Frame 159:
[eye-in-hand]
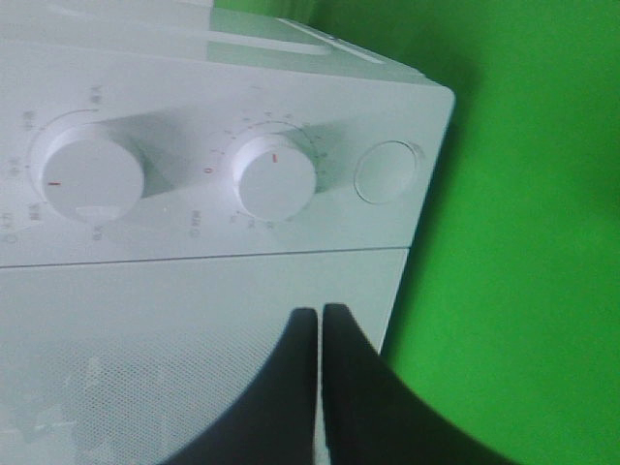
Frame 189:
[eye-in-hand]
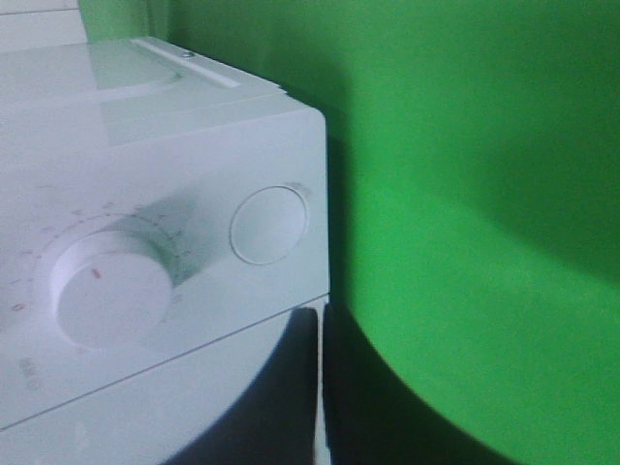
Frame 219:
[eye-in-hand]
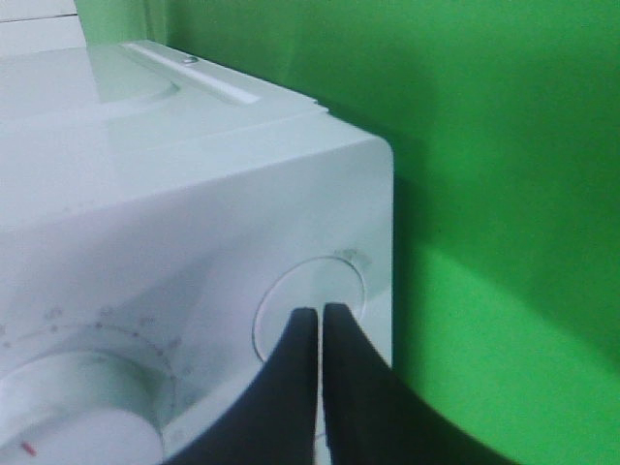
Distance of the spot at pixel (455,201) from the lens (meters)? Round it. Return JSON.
{"answer_m": 0.13}

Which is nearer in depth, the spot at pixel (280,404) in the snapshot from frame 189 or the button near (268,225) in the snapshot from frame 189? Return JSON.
{"answer": "spot at pixel (280,404) in the snapshot from frame 189"}

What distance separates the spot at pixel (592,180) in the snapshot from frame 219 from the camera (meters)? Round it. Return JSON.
{"answer_m": 0.10}

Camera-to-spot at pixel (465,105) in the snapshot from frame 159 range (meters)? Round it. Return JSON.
{"answer_m": 0.25}

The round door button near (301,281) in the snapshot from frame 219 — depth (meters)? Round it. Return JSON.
{"answer_m": 0.12}

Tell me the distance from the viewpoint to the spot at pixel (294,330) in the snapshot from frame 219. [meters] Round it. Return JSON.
{"answer_m": 0.10}

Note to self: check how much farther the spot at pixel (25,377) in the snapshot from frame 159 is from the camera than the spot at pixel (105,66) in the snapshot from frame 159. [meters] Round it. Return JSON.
{"answer_m": 0.06}

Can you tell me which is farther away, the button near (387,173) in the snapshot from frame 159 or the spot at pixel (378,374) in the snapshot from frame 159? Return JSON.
{"answer": "button near (387,173) in the snapshot from frame 159"}

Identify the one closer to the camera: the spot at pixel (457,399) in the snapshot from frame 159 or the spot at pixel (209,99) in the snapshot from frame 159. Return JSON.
{"answer": "spot at pixel (209,99) in the snapshot from frame 159"}

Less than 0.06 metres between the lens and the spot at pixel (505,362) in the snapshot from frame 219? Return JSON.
{"answer": false}

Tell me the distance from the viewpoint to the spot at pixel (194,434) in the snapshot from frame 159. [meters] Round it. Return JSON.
{"answer_m": 0.29}

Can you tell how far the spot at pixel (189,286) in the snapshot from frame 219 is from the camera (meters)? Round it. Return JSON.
{"answer_m": 0.10}

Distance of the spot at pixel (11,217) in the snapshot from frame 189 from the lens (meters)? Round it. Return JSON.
{"answer_m": 0.15}

